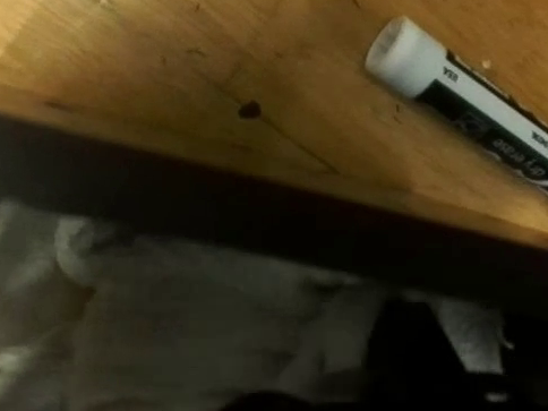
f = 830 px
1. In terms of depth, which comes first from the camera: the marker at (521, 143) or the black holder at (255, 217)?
The black holder, I think.
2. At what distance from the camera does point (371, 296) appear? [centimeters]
It's 17.4 cm away.
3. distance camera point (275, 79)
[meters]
0.243 m.
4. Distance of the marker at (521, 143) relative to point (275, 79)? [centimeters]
Straight line: 7.5 cm.
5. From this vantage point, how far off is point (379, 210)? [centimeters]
I'd say 11.3 cm.
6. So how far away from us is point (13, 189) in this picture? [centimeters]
That's 9.7 cm.
